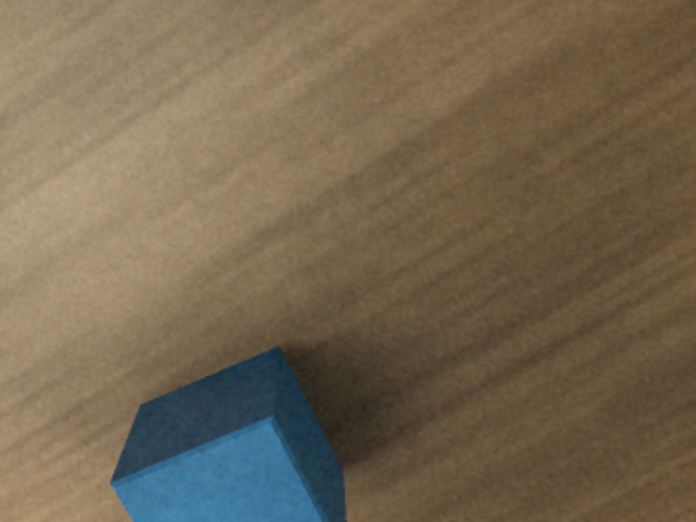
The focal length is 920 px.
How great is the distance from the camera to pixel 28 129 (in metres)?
0.13

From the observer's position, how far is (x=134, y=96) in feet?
0.44

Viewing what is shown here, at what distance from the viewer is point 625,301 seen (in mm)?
146

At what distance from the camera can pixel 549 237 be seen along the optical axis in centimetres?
14.2

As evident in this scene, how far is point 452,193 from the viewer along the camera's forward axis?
140 millimetres

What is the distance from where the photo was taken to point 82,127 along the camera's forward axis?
134 mm

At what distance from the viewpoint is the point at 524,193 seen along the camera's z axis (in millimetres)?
140

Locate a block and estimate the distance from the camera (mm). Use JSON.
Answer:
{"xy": [233, 486], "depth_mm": 125}

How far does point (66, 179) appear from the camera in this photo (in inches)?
5.38

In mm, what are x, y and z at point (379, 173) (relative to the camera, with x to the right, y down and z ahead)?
(5, -13, 138)
